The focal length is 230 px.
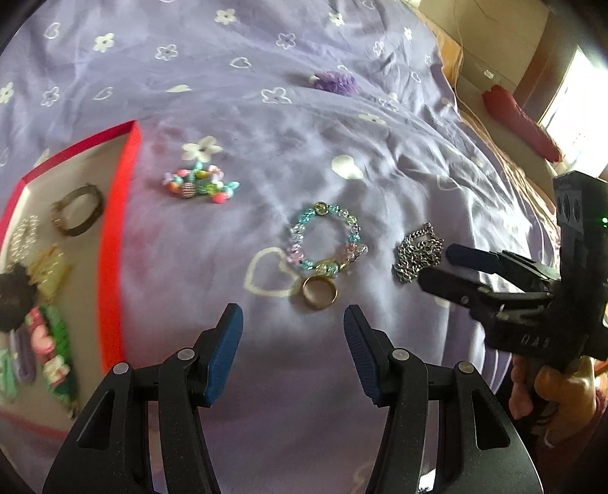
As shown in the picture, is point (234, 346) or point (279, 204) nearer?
point (234, 346)

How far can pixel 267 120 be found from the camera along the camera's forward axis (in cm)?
23.9

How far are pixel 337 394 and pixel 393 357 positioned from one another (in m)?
0.059

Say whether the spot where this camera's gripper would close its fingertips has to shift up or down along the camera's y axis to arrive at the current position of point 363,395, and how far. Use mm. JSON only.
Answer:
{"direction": "down", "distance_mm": 49}

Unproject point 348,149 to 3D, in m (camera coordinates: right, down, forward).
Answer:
(0.062, -0.113, 0.241)

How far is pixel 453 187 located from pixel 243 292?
26.0cm

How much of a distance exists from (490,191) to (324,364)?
0.374 m

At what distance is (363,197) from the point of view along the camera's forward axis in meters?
0.206

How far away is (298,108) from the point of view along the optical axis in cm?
26.0

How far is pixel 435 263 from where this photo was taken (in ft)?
0.588

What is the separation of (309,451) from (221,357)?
0.079 meters

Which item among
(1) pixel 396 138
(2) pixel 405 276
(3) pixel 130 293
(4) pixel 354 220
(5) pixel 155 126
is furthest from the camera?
(1) pixel 396 138

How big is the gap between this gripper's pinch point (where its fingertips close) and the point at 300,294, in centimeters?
1.9

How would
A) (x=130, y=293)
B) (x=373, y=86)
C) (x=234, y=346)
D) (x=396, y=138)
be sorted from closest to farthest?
(x=234, y=346) < (x=130, y=293) < (x=396, y=138) < (x=373, y=86)

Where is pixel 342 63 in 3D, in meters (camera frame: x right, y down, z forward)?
(0.115, -0.436, 0.411)

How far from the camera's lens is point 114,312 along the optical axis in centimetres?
10.8

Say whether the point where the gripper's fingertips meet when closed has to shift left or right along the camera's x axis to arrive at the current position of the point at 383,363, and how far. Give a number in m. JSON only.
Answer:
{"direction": "right", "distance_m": 0.033}

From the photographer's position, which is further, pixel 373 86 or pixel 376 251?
pixel 373 86

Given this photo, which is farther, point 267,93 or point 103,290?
point 267,93

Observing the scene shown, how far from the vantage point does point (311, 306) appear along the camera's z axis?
14.4 cm

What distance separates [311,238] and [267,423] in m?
0.129

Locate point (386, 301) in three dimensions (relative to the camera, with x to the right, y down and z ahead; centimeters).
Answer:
(6.5, 3.5, 15.2)

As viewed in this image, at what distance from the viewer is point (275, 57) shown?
0.337m

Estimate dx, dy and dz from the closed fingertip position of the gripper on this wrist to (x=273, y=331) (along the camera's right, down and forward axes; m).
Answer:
(-0.011, 0.012, 0.000)

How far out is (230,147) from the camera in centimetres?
21.1

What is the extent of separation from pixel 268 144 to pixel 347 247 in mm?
134

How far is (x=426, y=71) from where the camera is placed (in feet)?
1.543
